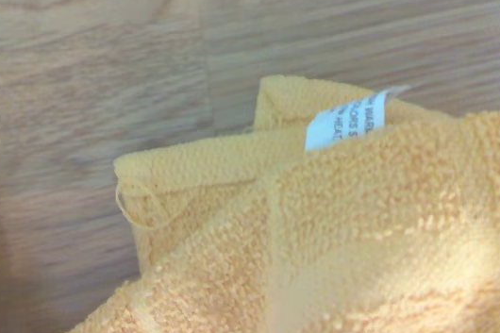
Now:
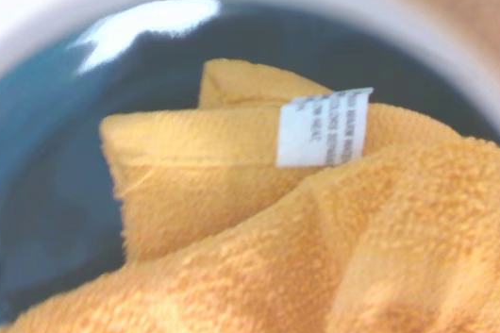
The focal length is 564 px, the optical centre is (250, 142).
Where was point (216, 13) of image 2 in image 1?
out of view
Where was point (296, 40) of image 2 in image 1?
out of view
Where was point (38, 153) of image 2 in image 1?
out of view
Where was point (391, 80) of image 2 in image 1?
out of view
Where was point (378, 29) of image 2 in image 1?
out of view
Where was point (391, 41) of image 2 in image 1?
out of view
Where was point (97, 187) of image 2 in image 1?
out of view
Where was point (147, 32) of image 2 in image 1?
out of view
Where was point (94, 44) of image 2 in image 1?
out of view
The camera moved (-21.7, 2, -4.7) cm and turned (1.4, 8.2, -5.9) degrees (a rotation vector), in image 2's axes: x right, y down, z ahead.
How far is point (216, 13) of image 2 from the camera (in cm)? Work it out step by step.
Match in image 1: out of view, so can't triangulate
Depth by eye ≈ 19.5 cm
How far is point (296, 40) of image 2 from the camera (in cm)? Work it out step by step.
Match in image 1: out of view, so can't triangulate
Depth by eye ≈ 20.1 cm
